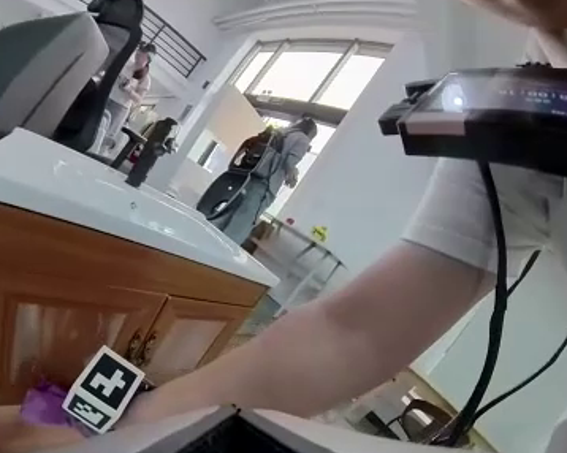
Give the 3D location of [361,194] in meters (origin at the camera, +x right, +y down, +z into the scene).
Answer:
(0.955, -0.413, 3.027)

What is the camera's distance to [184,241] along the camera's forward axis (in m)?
0.36

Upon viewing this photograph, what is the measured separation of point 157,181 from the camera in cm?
315.4

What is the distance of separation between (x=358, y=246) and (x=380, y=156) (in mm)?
1199

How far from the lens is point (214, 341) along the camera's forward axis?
0.57m

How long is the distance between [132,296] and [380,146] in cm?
338.6

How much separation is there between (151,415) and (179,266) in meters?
0.24

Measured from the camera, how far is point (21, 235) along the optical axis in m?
0.16

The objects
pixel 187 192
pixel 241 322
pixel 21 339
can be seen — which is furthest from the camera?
pixel 187 192

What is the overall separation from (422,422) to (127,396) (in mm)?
2273

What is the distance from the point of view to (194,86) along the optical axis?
5546 mm

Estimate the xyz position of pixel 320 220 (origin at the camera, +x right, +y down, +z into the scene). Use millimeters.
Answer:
(470, -75, 3126)

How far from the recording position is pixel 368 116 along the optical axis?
3.35 meters

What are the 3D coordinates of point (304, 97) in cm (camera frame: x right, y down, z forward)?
(43.1, -233.7, 436.7)

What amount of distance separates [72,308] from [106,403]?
151mm

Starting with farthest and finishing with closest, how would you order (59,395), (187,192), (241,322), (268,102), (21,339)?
(268,102), (187,192), (241,322), (59,395), (21,339)

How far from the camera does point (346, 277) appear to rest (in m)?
2.77

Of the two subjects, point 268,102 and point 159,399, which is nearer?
point 159,399

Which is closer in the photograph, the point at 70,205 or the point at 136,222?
the point at 70,205

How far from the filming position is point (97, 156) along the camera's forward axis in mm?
1000

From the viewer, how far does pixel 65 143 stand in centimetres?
78.7

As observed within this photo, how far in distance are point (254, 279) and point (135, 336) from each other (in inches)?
11.57

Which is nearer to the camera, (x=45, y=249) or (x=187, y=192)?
(x=45, y=249)
